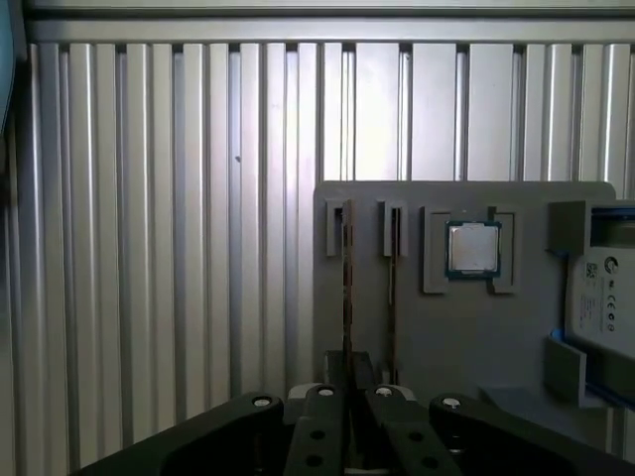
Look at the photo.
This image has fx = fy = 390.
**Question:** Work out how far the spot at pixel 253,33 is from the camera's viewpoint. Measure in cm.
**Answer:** 26.8 cm

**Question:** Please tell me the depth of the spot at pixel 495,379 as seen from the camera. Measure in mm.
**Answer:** 271 mm

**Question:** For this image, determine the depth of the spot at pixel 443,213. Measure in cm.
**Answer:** 25.7 cm

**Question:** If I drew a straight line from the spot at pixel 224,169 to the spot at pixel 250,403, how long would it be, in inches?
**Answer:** 7.8 in

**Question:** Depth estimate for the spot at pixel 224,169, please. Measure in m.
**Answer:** 0.271 m

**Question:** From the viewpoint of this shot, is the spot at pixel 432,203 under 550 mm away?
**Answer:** Yes

